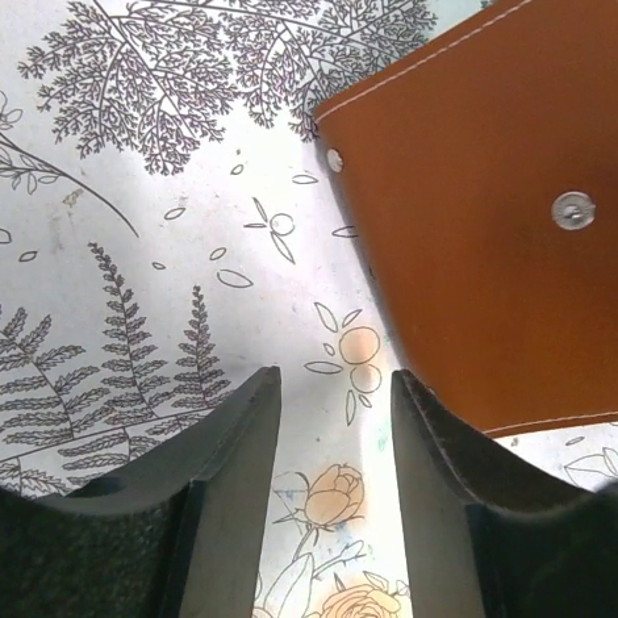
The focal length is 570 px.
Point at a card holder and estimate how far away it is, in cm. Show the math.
Location: (510, 154)
Edges: (463, 22), (601, 420)
Size in pixels = √((601 - 463)² + (420 - 22)²) = 421 px
Physical size ≈ 10.0 cm
Distance from the camera = focal length × physical size / size in pixels = 570 × 10.0 / 421 = 13.5 cm
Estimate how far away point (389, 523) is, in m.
0.168
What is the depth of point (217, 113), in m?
0.156
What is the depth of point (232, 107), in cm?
15.8
